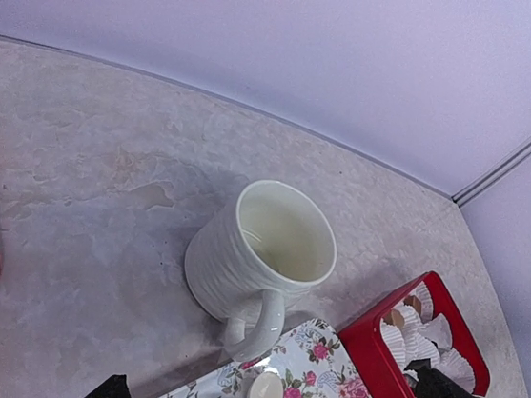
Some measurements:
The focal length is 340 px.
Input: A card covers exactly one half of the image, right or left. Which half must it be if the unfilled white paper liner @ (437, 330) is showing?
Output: Left
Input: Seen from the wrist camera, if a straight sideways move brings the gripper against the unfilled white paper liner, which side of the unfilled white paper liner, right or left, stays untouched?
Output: Right
